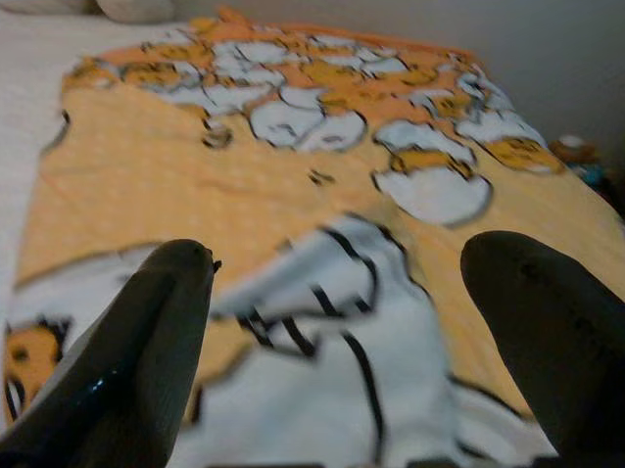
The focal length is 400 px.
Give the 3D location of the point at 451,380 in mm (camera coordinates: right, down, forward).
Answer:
(90, 95, 257)

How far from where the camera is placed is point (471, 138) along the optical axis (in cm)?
57.0

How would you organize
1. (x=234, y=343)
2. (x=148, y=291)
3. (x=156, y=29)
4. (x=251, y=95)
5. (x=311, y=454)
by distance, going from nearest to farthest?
(x=148, y=291) → (x=311, y=454) → (x=234, y=343) → (x=251, y=95) → (x=156, y=29)

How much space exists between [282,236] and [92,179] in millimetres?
212

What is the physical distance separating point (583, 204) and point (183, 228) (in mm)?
441

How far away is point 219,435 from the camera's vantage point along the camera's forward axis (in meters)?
0.193

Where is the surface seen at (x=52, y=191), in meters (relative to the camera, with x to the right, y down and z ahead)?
(-0.263, -0.043, 0.396)

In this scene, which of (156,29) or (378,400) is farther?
(156,29)

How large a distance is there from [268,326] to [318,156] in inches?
12.19

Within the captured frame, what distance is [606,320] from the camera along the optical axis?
6.3 centimetres

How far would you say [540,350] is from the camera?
76 millimetres

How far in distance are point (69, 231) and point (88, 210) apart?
0.096 feet

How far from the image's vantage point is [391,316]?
243mm

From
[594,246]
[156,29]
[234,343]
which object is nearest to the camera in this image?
[234,343]

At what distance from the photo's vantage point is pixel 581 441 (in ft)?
0.219

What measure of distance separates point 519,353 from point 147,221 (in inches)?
13.23

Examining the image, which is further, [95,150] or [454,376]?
[95,150]

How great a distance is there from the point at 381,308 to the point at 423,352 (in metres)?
0.035

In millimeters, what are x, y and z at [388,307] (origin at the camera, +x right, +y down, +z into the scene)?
(47, 46, 247)

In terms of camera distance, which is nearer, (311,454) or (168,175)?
(311,454)

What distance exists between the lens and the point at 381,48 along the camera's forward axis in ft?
3.301

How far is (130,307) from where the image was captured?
2.63 inches

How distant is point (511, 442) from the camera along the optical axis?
229mm
